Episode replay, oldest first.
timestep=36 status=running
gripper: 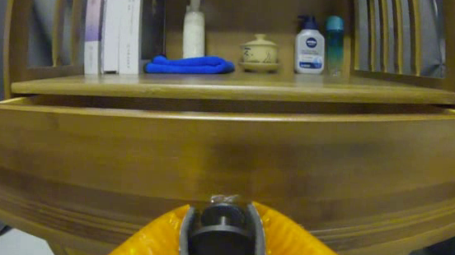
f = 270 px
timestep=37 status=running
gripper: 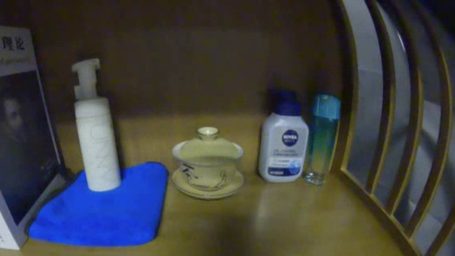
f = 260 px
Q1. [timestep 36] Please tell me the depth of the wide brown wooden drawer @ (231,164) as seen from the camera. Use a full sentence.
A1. Seen from the camera, the wide brown wooden drawer @ (231,164) lies at a depth of 14.2 centimeters.

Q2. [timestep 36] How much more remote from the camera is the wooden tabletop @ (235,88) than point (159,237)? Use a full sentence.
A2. Relative to point (159,237), the wooden tabletop @ (235,88) is further back by 11.4 centimeters.

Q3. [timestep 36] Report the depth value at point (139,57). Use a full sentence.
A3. The camera is separated from point (139,57) by 40.9 centimeters.

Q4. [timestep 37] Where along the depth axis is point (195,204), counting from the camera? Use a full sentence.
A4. The image puts point (195,204) at a depth of 27.6 centimeters.

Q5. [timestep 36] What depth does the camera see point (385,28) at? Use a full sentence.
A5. From where the picture was taken, point (385,28) is about 37.3 centimeters away.

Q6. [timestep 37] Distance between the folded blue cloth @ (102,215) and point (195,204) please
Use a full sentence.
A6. Taking depth into account, the folded blue cloth @ (102,215) and point (195,204) are 10.6 centimeters apart.

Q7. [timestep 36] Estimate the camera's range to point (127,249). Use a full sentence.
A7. The range from the camera to point (127,249) is 9.5 centimeters.

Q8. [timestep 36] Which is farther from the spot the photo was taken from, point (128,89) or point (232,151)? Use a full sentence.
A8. Of point (128,89) and point (232,151), the more remote from the camera is point (128,89).

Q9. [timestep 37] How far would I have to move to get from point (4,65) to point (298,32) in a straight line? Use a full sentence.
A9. The direct distance between point (4,65) and point (298,32) works out to 36.5 centimeters.

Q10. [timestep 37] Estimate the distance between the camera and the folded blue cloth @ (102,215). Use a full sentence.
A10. Relative to the camera, the folded blue cloth @ (102,215) sits at a depth of 20.8 centimeters.

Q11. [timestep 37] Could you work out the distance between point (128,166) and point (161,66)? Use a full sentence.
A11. The real-world distance between point (128,166) and point (161,66) is approximately 16.6 centimeters.

